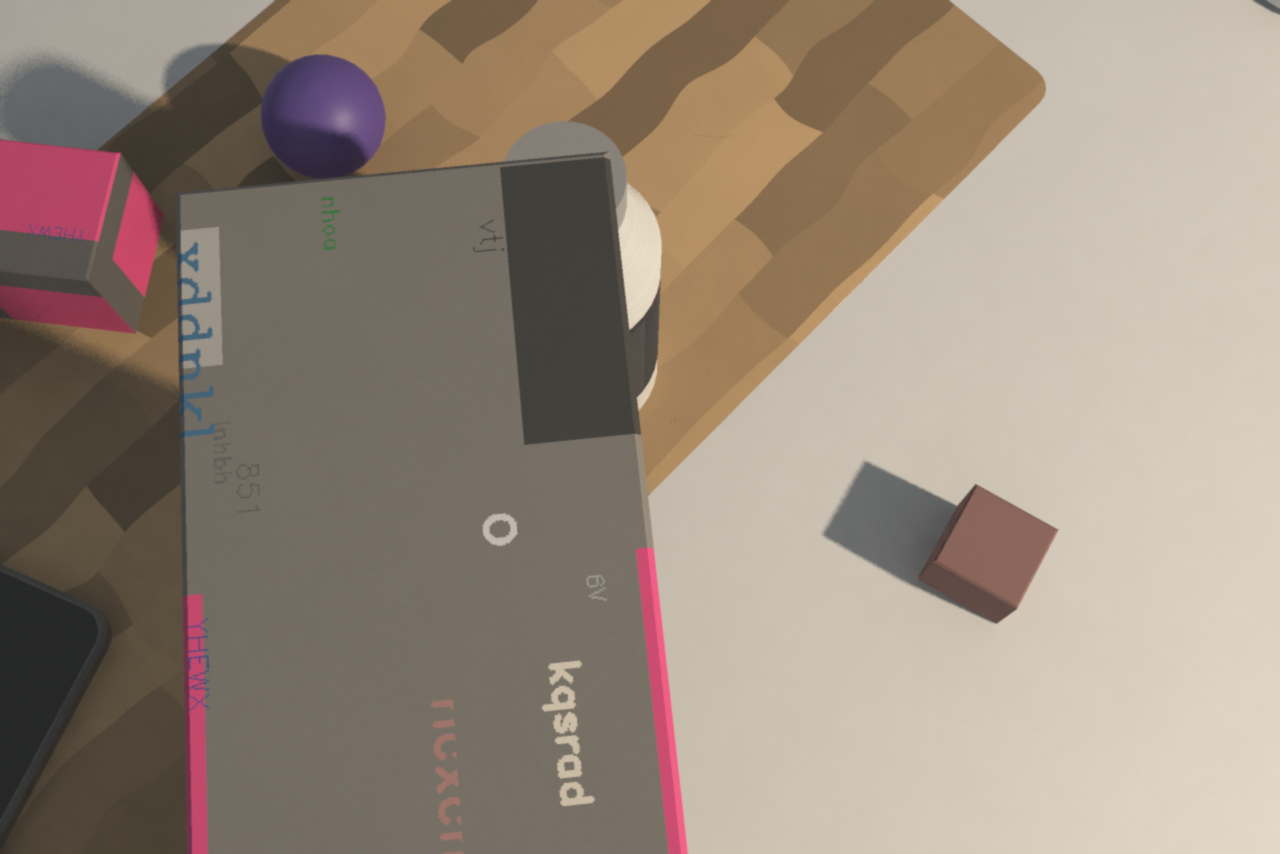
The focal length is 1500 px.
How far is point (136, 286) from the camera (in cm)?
48.1
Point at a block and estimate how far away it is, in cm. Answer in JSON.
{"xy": [988, 554], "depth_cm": 43.8}
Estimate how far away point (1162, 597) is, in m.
0.46
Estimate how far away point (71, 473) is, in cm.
47.3
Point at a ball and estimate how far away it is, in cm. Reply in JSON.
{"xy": [323, 116], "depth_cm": 46.8}
